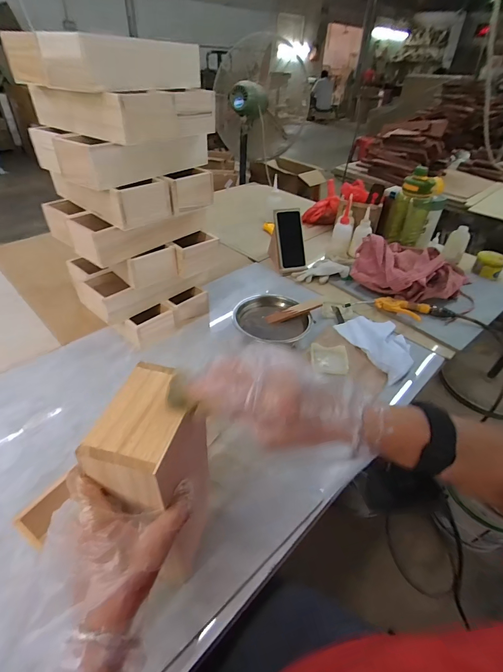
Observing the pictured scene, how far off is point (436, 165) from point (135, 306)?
2.416m

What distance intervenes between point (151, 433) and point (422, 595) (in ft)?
3.622

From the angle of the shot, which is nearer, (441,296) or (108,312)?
(108,312)

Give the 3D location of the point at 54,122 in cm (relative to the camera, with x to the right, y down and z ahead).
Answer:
(-35.6, -38.5, 60.8)

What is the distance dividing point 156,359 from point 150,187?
0.354 metres

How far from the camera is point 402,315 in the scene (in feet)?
2.836

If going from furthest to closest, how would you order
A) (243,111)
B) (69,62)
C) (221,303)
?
(243,111) > (221,303) > (69,62)

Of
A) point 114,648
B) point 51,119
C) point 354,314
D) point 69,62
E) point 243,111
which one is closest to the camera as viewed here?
point 114,648

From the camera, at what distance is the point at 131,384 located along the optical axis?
0.967ft

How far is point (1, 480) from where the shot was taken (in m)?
0.507

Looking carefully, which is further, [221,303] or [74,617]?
[221,303]

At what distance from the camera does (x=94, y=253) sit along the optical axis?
60.5 cm

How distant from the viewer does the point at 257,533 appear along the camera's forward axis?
0.460 metres

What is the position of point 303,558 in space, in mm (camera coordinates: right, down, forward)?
(164, 696, 1053)

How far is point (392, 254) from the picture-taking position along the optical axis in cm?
93.8

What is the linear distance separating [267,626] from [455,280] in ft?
2.917

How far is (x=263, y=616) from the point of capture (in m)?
0.488

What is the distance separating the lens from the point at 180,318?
777mm

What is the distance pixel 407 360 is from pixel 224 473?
45.1 centimetres

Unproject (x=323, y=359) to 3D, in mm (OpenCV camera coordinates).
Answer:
(155, 51, 727)

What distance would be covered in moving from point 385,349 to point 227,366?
57.0 cm

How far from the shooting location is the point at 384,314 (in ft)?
2.891

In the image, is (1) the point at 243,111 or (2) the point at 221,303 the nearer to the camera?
(2) the point at 221,303
